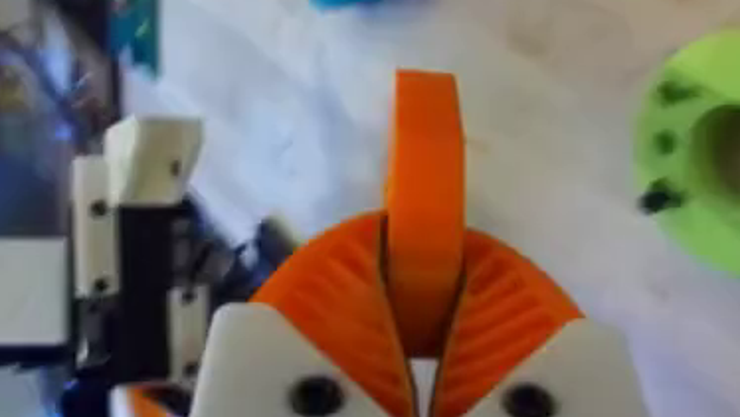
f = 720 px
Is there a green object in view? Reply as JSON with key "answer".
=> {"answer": "yes"}
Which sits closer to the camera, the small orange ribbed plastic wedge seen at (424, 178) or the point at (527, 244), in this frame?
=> The small orange ribbed plastic wedge seen at (424, 178)
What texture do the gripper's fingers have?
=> They have a ribbed texture with raised ridges.
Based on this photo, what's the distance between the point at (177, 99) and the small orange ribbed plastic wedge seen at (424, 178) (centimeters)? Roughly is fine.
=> Around 70 cm
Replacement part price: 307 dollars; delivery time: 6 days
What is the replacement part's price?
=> The replacement part costs 307 dollars.
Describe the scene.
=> A gripper with white parts and orange fingers holds an orange piece above a pale, whitish surface. A round green object with a hole in it is partly visible on the right. On the left are blurry black and white mechanical parts and some clutter.
